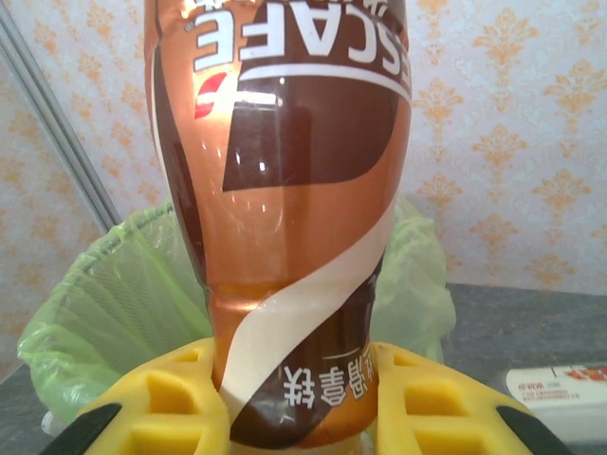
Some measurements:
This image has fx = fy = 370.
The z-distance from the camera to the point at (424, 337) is 175mm.
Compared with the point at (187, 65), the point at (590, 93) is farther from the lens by 328mm.
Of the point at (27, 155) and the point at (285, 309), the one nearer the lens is the point at (285, 309).
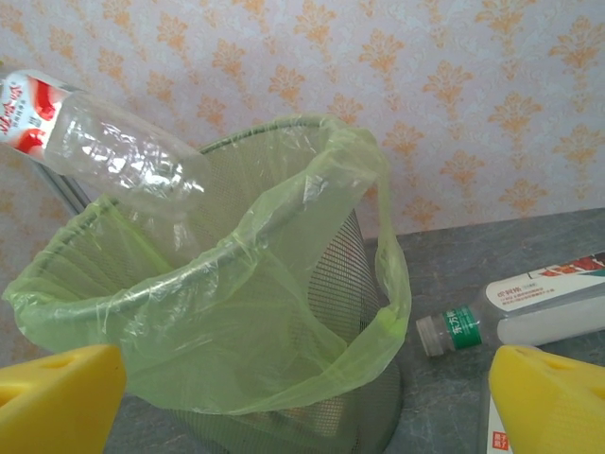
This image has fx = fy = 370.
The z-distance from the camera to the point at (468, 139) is 506mm.
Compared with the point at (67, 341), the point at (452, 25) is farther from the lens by 230mm.
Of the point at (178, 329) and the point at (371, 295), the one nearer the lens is the point at (178, 329).
